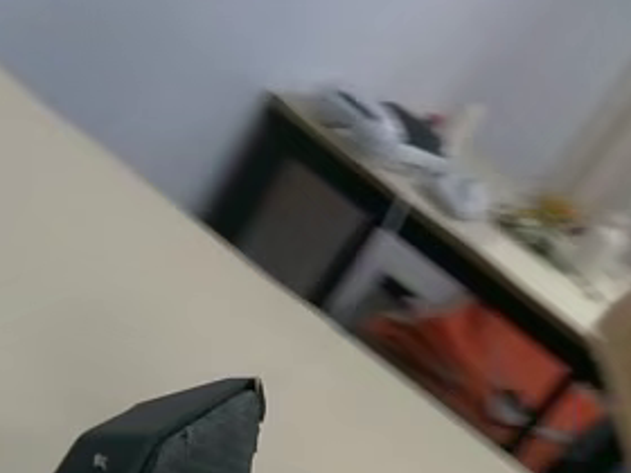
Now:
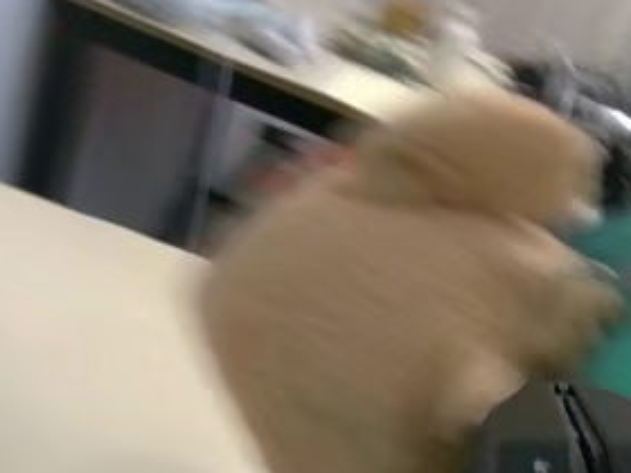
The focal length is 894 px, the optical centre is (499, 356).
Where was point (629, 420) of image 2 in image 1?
on the gripper
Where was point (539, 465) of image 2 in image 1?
on the gripper
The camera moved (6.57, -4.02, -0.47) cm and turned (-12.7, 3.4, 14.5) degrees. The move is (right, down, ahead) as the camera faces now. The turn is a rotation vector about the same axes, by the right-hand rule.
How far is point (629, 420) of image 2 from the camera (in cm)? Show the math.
Match in image 1: it moves with the camera, so can't triangulate
Depth by eye ≈ 8.1 cm
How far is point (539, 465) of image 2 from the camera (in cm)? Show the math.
Match in image 1: it moves with the camera, so can't triangulate
Depth by eye ≈ 7.3 cm
